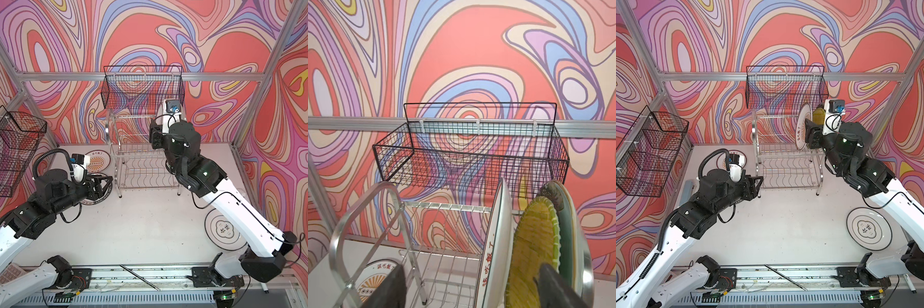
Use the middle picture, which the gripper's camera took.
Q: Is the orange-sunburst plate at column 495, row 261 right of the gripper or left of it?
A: Right, as far as I can tell.
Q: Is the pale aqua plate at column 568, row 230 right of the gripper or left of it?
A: Right, as far as I can tell.
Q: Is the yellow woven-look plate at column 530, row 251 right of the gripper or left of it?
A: Right, as far as I can tell.
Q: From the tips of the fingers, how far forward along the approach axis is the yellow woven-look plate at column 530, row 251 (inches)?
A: Around 5.9 inches to go.
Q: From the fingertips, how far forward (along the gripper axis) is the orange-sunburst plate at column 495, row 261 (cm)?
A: 7.1 centimetres more.
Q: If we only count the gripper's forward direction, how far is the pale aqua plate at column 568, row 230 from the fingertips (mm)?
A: I'd say 84 millimetres.
